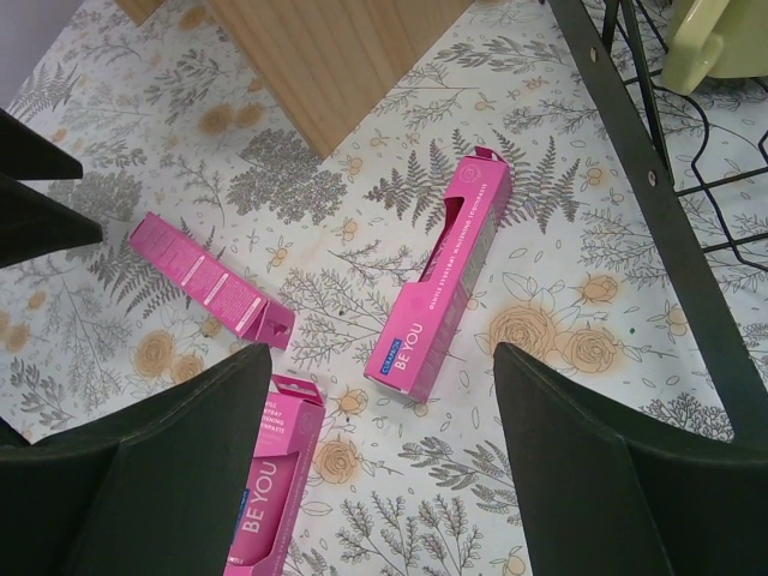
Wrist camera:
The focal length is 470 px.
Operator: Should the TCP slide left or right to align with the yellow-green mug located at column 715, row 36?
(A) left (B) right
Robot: B
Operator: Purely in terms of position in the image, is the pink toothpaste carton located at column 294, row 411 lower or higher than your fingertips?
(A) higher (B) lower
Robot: B
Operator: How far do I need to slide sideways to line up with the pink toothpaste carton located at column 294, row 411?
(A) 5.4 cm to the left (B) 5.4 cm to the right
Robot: A
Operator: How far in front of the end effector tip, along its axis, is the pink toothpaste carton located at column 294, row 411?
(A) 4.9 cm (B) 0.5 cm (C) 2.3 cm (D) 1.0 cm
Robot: A
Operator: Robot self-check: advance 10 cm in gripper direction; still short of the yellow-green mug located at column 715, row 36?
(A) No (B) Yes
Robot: B
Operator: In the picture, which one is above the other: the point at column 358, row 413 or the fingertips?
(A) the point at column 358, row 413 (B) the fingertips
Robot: B
